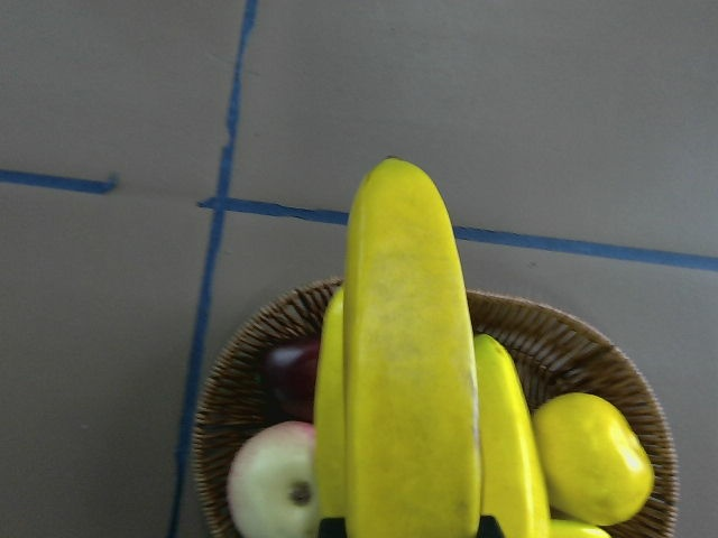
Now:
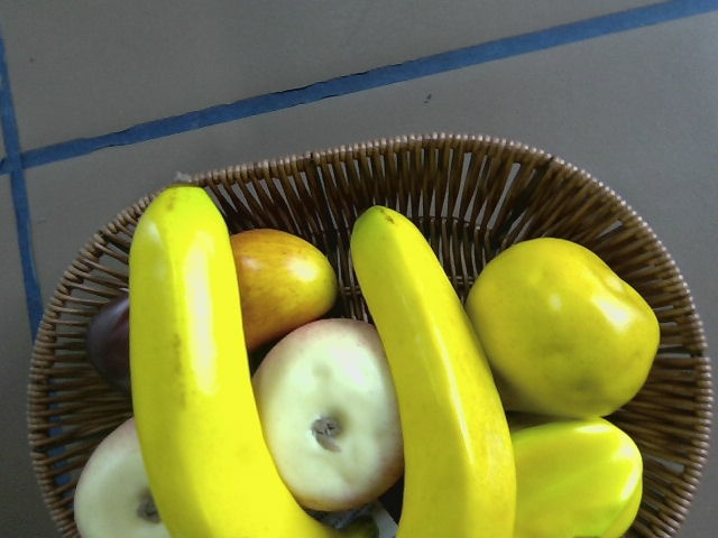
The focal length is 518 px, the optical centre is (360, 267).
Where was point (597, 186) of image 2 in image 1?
[636, 373]
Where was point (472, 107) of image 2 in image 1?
[562, 281]
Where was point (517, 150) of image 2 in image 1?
[592, 332]
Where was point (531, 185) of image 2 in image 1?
[593, 356]
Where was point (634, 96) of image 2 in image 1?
[669, 312]
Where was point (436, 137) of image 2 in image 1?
[543, 305]
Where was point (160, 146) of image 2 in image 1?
[335, 231]
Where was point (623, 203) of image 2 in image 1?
[650, 390]
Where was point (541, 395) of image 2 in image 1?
[571, 500]
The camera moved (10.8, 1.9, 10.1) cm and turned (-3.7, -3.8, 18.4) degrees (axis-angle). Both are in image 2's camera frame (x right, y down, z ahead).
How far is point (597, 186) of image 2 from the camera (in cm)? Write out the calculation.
In image 1: (636, 373)
Lens distortion: small
With the camera's turn undone = (636, 373) rotated by (3.7, 3.8, -18.4) degrees = (695, 242)
Shift in x = 695 - 597 = 98 px
Pixels from centre = 695 - 360 = 335 px
Depth = (focal length * move right - pixels from centre * move ahead) / shift = (518 * 10.8 - 335 * 10.1) / 98 = (5594.4 - 3383.5) / 98 = 2210.9 / 98 = 22.6 cm
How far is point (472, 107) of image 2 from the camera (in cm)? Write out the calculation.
In image 1: (562, 281)
Lens distortion: small
With the camera's turn undone = (562, 281) rotated by (3.7, 3.8, -18.4) degrees = (592, 176)
Shift in x = 592 - 472 = 120 px
Pixels from centre = 592 - 360 = 232 px
Depth = (focal length * move right - pixels from centre * move ahead) / shift = (518 * 10.8 - 232 * 10.1) / 120 = (5594.4 - 2343.2) / 120 = 3251.2 / 120 = 27.1 cm
